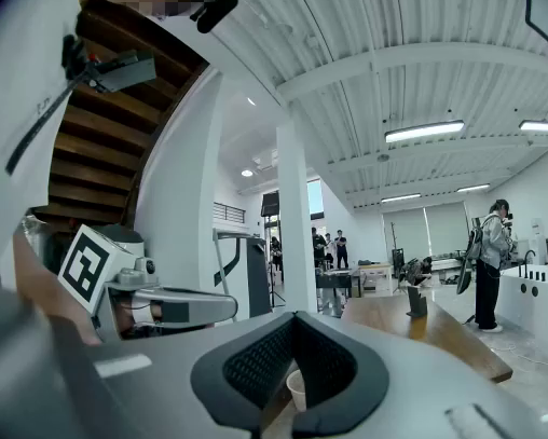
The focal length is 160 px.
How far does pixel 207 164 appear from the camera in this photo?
3.193 feet

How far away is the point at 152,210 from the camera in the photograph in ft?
4.65

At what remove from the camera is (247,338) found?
65 millimetres

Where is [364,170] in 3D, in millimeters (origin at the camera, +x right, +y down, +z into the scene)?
(2047, -1164, 3369)

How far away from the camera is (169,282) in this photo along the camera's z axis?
100.1 cm

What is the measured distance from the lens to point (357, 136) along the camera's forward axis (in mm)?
2294

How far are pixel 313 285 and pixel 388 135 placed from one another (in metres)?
2.07

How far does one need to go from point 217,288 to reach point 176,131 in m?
1.54

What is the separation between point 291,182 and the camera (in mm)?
1594

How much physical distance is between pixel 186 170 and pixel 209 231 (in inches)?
19.65

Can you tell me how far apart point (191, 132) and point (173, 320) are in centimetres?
144.1

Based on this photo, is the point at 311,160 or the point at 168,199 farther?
the point at 311,160

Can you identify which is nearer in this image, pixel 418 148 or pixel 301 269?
pixel 301 269

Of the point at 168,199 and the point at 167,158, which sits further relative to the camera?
the point at 167,158

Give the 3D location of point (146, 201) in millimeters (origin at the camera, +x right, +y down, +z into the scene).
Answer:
(-1450, -228, 1644)

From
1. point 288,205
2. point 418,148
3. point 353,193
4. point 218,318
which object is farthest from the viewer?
point 353,193

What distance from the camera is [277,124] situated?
5.967 feet

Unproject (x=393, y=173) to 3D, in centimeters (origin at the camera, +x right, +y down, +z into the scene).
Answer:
(284.8, -119.5, 329.5)

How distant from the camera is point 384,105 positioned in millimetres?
1606

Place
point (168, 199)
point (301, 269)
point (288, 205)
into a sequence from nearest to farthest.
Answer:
1. point (168, 199)
2. point (301, 269)
3. point (288, 205)

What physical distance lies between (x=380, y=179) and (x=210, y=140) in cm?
415.7

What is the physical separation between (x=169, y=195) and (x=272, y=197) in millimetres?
1470

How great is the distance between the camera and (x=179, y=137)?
1342mm
